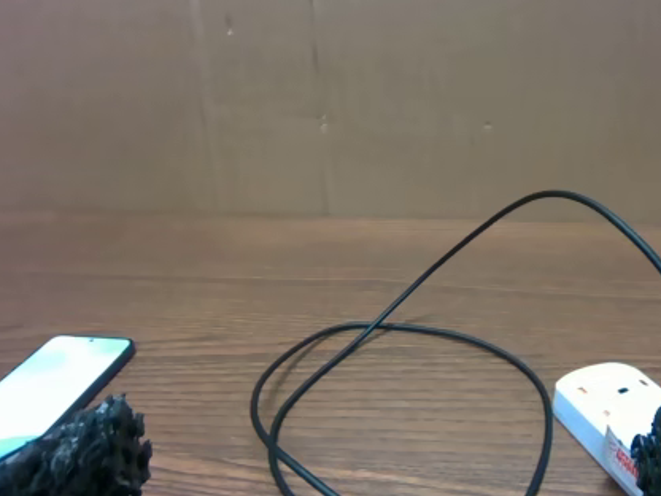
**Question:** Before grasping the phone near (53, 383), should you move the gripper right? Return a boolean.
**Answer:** false

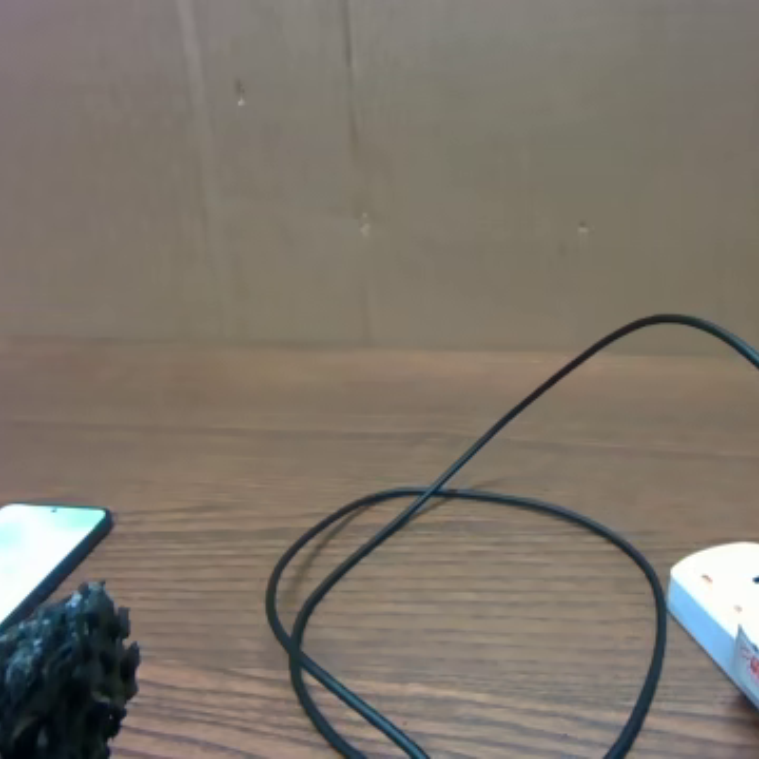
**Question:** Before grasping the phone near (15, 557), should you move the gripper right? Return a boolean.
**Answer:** false

